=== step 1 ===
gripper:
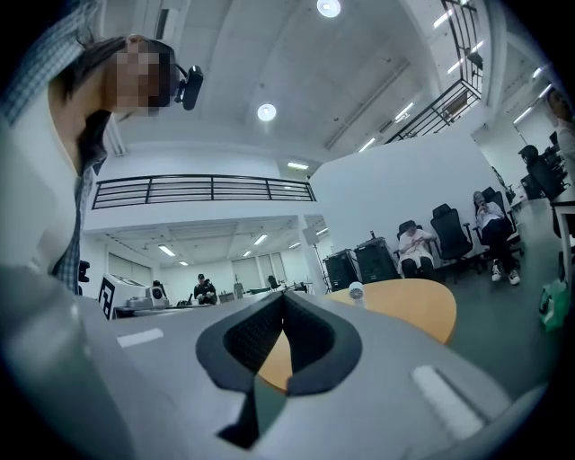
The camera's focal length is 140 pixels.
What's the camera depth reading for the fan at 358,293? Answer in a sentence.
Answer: The distance from the camera to the fan at 358,293 is 0.42 m.
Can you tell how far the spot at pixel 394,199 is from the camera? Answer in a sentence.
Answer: The spot at pixel 394,199 lies at roughly 2.08 m from the camera.
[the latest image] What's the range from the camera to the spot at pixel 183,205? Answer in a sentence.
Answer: The camera sees the spot at pixel 183,205 at a depth of 2.21 m.
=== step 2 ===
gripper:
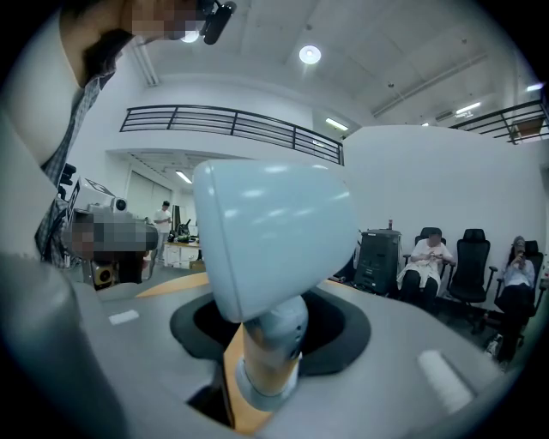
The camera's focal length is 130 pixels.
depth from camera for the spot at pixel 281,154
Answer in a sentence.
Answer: The distance between the lens and the spot at pixel 281,154 is 2.46 m.
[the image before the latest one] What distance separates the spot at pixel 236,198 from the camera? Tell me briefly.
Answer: The depth of the spot at pixel 236,198 is 2.92 m.
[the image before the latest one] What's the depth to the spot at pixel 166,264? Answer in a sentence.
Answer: From where the picture was taken, the spot at pixel 166,264 is about 4.71 m away.
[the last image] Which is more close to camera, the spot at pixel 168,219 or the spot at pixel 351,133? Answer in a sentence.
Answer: The nearer to the camera, of the spot at pixel 168,219 and the spot at pixel 351,133, is the spot at pixel 168,219.
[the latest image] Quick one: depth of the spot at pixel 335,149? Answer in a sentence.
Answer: The spot at pixel 335,149 is at a depth of 3.05 m.
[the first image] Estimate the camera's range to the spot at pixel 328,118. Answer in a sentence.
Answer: From where the picture was taken, the spot at pixel 328,118 is about 3.99 m away.
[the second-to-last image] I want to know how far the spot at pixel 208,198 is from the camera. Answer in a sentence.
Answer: Relative to the camera, the spot at pixel 208,198 sits at a depth of 2.65 m.
